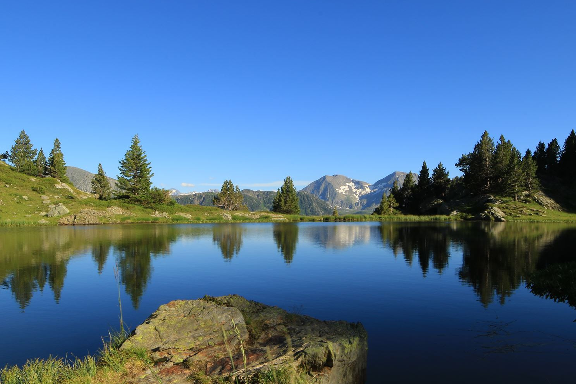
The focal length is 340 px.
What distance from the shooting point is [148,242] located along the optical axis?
167 feet

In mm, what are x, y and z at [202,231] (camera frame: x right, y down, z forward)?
(-18750, 8778, 75141)

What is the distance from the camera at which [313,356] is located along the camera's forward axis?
31.1 feet

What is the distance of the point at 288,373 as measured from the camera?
28.0ft

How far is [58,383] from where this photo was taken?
874 centimetres

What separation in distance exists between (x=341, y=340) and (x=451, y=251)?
35811mm

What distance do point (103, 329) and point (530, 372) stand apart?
55.5 feet

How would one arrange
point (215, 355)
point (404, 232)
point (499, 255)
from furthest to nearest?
1. point (404, 232)
2. point (499, 255)
3. point (215, 355)

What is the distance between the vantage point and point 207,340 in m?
11.4

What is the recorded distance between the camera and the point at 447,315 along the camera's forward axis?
1724 cm

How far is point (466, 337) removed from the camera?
47.1 ft

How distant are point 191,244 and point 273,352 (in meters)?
41.9

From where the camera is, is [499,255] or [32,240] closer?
[499,255]

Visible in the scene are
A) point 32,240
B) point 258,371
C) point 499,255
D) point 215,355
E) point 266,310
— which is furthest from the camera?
point 32,240

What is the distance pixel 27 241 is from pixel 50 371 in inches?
1851

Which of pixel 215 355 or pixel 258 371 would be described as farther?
pixel 215 355

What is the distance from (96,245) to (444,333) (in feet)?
146

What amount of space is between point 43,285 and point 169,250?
19673 millimetres

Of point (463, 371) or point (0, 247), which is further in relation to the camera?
point (0, 247)

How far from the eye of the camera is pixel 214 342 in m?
11.3

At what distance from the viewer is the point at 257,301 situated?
65.5 feet

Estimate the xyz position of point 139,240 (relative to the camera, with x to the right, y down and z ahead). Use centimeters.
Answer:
(-2268, 757, 5275)

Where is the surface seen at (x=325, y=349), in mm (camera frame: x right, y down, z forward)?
(1086, 4491, 9657)
